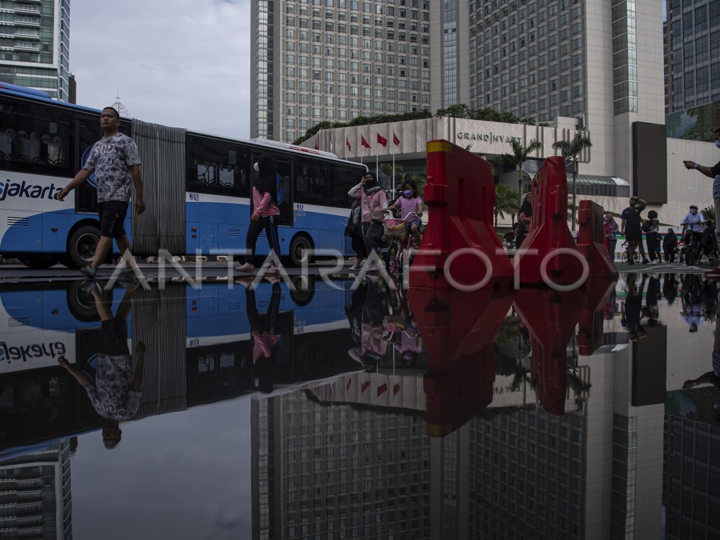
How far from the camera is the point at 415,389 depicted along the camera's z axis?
7.12 feet

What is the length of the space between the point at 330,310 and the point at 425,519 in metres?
4.18

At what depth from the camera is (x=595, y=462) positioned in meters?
1.47

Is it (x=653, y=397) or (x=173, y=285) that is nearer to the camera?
(x=653, y=397)

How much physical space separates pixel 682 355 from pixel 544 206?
595cm

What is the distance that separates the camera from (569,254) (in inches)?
332

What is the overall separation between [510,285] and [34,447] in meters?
7.31

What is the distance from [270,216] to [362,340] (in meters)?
9.00

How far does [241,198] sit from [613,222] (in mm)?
12776

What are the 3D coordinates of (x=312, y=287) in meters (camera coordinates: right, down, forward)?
(-0.64, 0.23, 8.46)

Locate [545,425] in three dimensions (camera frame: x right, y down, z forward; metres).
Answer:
(0.50, 0.42, 1.72)

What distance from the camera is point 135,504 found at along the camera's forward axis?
1.19 metres

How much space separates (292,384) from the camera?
2298mm

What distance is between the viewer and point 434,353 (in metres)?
2.92

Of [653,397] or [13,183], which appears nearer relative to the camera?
[653,397]

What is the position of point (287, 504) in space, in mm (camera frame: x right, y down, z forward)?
(-147, 476, 1275)

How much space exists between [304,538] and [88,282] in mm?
8069

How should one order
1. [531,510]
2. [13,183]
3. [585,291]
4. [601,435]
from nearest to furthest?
[531,510]
[601,435]
[585,291]
[13,183]

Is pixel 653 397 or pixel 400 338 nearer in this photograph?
pixel 653 397

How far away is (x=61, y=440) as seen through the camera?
156 cm

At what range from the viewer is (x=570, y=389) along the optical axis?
7.14 ft

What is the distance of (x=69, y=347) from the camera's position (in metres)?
3.12

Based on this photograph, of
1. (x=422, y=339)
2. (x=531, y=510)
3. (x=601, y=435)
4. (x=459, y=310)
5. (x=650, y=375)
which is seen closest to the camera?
(x=531, y=510)
